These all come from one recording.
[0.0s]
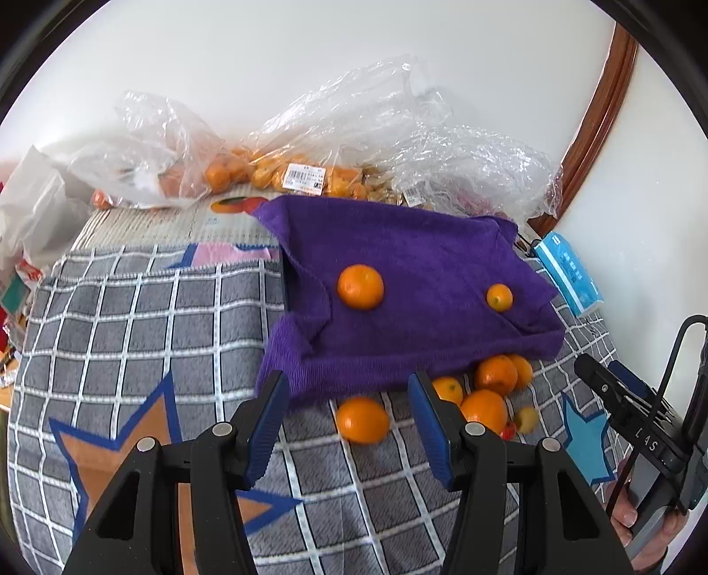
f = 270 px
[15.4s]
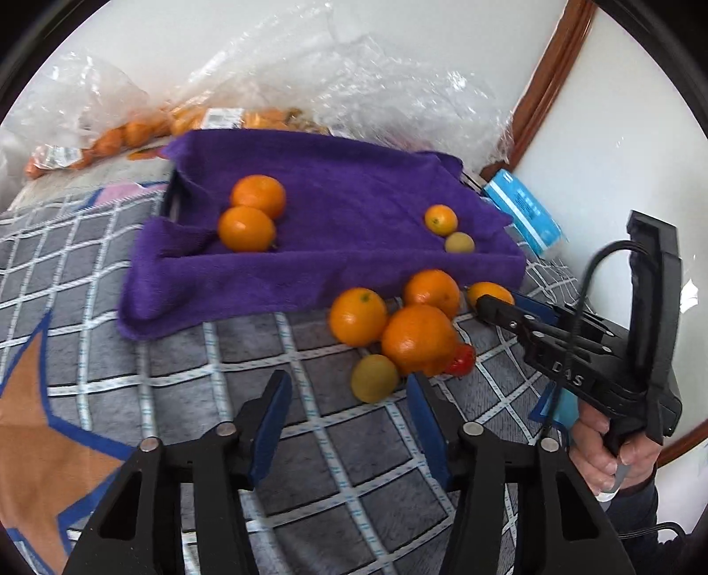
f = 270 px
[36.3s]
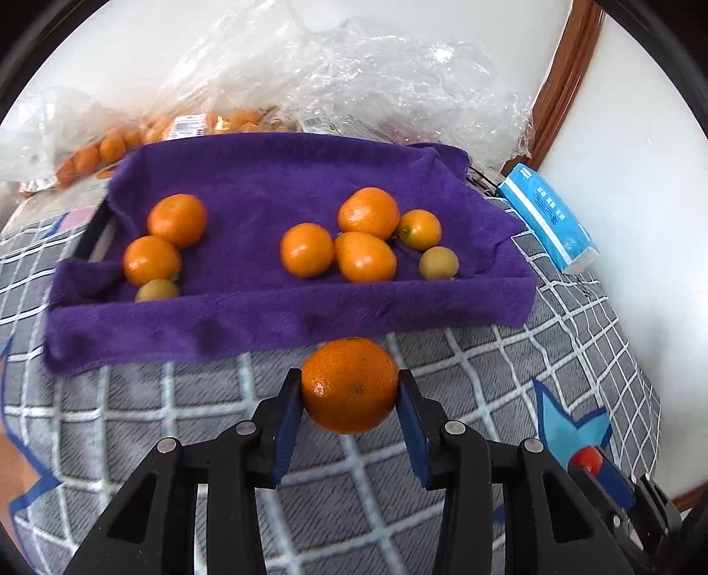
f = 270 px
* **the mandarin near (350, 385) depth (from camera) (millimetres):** 97
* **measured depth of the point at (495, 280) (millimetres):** 160
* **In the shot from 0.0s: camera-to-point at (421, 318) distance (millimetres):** 258
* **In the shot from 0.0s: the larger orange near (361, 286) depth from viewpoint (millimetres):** 226
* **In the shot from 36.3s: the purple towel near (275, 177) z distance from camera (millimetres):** 226
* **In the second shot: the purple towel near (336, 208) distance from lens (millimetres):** 234
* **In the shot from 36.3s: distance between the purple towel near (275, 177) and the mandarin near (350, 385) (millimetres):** 209
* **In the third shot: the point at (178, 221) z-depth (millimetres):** 137
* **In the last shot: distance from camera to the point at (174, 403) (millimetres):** 107
